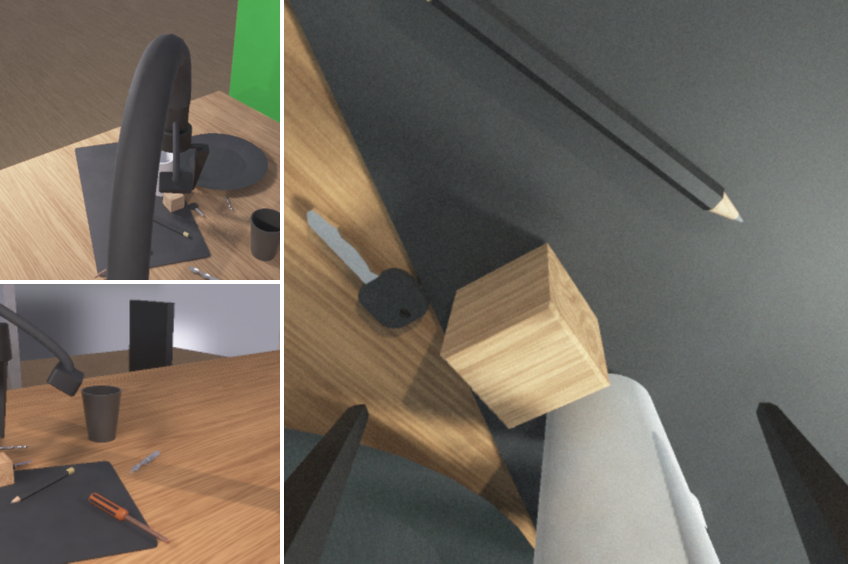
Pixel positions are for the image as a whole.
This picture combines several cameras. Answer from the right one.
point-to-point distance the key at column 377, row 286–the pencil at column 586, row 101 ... 4 inches.
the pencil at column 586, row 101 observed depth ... 5 inches.
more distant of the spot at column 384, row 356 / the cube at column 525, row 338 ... The spot at column 384, row 356.
